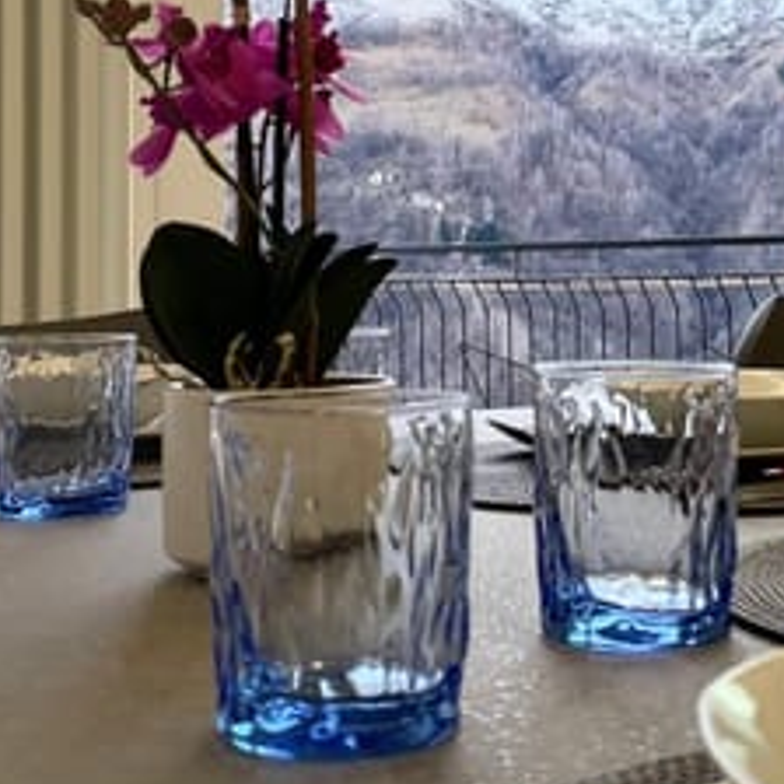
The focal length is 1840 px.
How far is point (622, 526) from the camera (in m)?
0.77
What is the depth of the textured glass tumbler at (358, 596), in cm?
61.4
